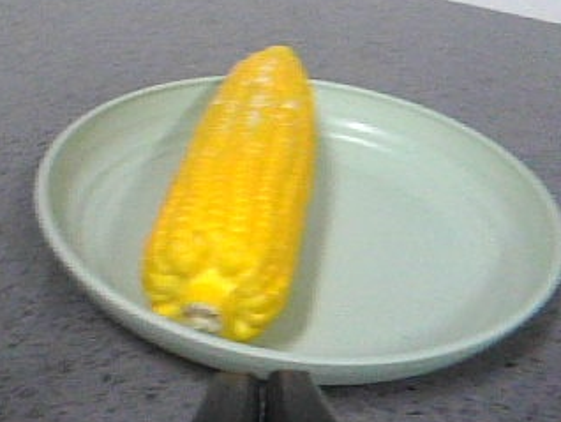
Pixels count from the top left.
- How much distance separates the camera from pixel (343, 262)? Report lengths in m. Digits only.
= 0.325
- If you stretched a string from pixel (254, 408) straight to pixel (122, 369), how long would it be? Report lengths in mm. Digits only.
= 174
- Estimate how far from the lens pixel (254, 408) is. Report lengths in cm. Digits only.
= 10.5
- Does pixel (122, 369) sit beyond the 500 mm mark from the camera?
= No
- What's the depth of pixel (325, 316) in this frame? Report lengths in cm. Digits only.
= 29.7
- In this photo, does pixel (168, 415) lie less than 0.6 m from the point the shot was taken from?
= Yes
